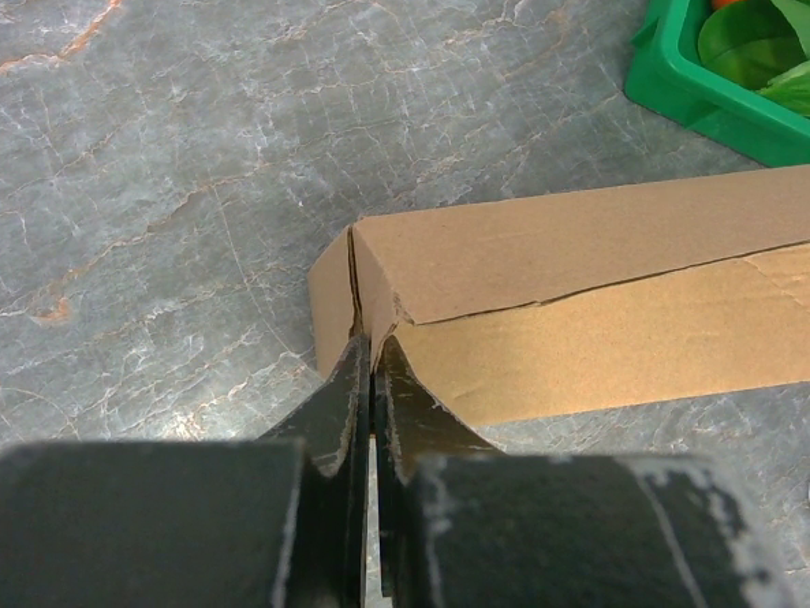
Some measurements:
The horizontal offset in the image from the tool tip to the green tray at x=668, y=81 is 19 centimeters to the right.
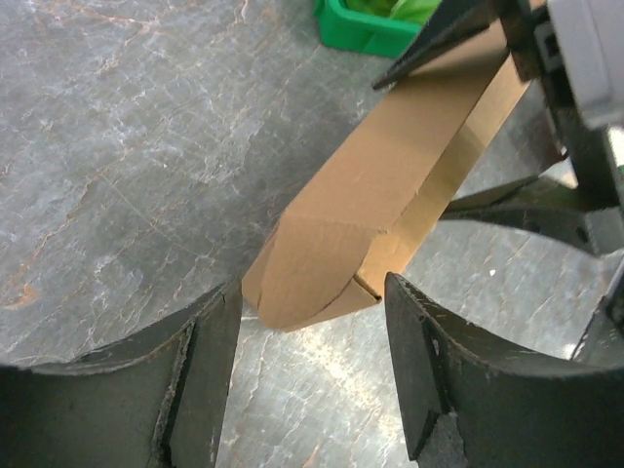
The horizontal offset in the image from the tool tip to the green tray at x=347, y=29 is 4 centimeters to the right.
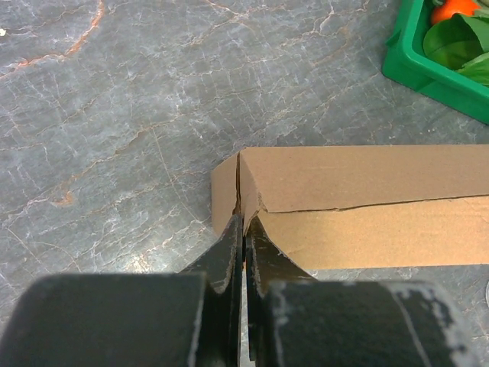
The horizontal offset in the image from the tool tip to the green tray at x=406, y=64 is 18 centimeters to the right.
